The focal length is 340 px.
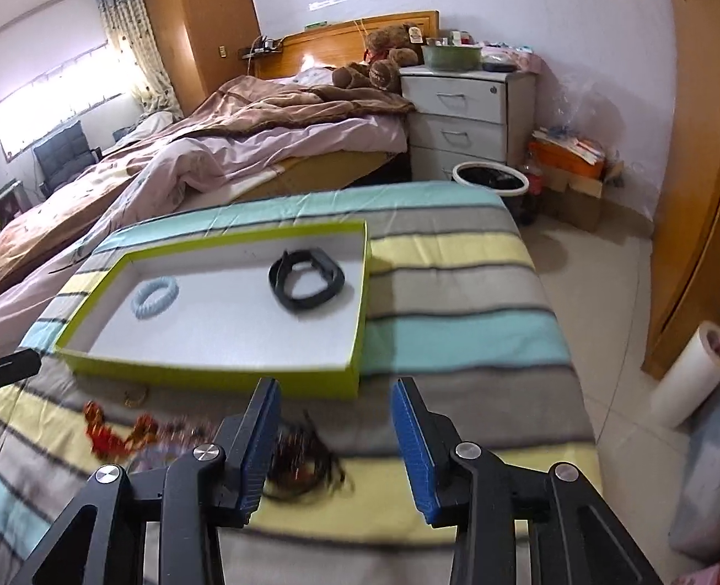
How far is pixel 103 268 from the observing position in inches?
14.77

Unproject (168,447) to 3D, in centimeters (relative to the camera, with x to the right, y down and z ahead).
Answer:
(-11.9, 9.8, 17.2)

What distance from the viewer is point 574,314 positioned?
845 mm

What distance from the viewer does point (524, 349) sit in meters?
0.200

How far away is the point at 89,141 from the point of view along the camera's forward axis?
6.183 feet

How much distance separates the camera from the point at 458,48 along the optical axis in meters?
0.861

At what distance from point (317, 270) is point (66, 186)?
2053mm

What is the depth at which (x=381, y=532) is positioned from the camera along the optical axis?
0.135 m

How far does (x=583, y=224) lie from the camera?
1.120 meters

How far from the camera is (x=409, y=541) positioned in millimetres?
129

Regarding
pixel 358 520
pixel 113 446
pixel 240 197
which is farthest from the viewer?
pixel 240 197

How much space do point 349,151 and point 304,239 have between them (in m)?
0.848

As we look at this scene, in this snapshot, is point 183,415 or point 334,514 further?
point 183,415

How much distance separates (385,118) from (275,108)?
0.428 metres

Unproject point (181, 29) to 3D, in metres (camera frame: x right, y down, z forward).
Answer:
(-1.184, -1.852, 1.573)

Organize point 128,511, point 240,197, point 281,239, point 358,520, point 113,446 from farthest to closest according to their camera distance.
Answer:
point 240,197, point 281,239, point 113,446, point 358,520, point 128,511

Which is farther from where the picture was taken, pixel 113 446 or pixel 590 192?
pixel 590 192

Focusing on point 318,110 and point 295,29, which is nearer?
point 318,110

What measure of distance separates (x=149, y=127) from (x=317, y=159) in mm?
1997

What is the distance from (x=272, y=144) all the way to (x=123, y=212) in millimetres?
469

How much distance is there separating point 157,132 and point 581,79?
2.524 m

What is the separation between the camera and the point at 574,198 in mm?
1080

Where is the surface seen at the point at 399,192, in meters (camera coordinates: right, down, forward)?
(0.047, -0.115, 0.377)
